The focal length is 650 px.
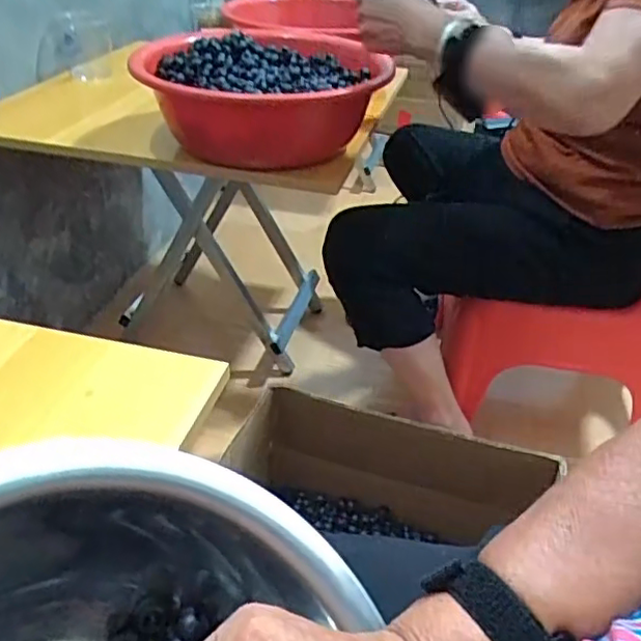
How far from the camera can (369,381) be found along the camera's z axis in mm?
1207

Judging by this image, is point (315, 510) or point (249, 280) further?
point (249, 280)

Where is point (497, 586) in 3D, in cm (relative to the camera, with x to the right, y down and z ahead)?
(7.6, 11.4, 27.6)

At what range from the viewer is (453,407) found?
103.3 centimetres

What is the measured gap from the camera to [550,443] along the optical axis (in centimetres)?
121.5

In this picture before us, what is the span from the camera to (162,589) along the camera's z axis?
1.138ft

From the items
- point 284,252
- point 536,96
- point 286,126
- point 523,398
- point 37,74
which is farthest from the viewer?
point 284,252

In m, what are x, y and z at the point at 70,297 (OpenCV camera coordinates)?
(-0.487, -0.045, 1.256)

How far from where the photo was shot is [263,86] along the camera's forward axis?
817mm

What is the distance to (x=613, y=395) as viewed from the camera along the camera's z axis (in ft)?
3.90

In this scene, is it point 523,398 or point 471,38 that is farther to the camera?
point 523,398

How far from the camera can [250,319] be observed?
4.013 ft

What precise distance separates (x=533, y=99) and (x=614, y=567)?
544mm

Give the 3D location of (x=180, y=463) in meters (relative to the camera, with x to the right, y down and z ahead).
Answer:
(-0.070, 0.071, 0.323)

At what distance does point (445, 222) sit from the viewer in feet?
2.94

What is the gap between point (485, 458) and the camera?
0.75 m

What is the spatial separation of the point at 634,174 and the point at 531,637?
71.0 centimetres

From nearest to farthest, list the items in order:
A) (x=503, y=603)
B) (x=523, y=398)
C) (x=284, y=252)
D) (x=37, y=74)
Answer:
1. (x=503, y=603)
2. (x=37, y=74)
3. (x=523, y=398)
4. (x=284, y=252)

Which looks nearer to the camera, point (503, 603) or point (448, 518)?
point (503, 603)

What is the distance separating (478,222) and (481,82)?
7.53 inches

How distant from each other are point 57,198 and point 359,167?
3.027ft

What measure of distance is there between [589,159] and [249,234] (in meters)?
0.80

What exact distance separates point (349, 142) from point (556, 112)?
28.6 centimetres
